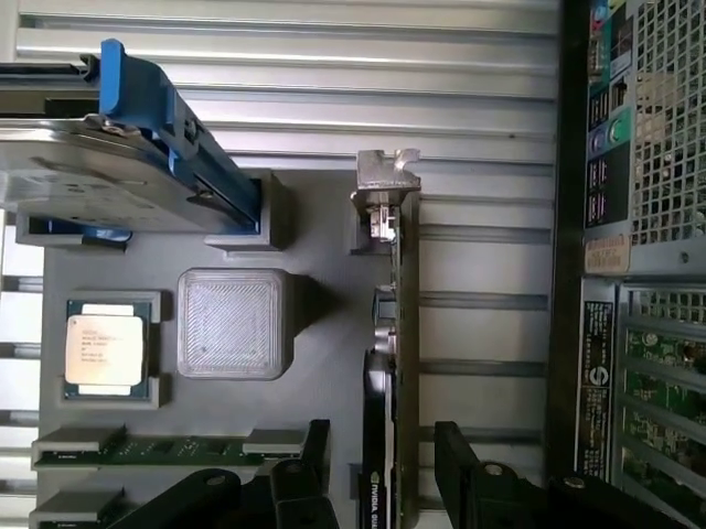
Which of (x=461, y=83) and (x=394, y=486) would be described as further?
(x=461, y=83)

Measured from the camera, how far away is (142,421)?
0.24m

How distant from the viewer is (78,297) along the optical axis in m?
0.23

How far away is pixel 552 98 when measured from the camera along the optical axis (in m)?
0.25

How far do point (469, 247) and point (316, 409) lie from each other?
5.04 inches

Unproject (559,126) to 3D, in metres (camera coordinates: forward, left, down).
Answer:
(0.240, -0.116, -0.080)

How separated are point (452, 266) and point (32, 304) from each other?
0.815 ft

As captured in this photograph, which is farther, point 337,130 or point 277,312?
point 337,130

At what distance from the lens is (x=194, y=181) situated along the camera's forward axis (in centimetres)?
13.8

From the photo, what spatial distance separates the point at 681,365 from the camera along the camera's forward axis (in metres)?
0.18

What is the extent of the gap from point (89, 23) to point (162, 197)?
0.608 feet

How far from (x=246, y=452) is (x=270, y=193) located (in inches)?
5.22

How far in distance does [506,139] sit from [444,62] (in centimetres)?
5.9

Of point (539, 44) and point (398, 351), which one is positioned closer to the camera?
point (398, 351)

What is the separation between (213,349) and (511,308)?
191mm

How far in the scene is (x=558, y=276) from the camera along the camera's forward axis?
241 millimetres

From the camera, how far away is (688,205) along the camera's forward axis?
0.533 ft

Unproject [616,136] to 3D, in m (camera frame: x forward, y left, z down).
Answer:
(0.210, -0.129, -0.065)

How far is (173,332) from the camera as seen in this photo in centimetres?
24.4

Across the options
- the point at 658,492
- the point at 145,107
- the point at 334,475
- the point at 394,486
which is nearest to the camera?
the point at 145,107

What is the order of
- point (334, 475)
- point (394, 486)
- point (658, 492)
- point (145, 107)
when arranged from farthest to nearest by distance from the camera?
point (334, 475) > point (658, 492) > point (394, 486) > point (145, 107)

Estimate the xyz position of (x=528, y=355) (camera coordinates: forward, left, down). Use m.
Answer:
(0.250, -0.102, 0.050)

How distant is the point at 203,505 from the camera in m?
0.09
